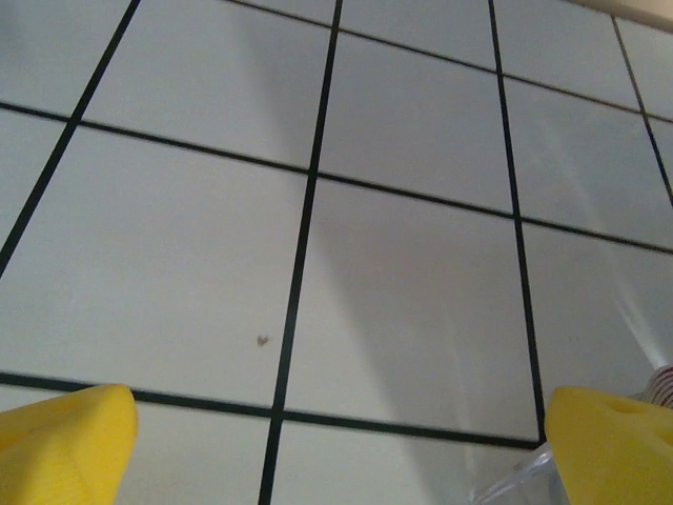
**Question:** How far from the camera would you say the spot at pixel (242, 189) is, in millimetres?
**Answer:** 172 mm.

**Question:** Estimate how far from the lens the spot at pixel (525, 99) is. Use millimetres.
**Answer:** 239 mm.

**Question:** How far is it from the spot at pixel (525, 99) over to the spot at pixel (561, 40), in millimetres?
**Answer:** 75 mm.

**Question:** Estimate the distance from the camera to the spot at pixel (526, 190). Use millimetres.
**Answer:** 208 mm.

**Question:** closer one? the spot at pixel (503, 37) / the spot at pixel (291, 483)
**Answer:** The spot at pixel (291, 483).

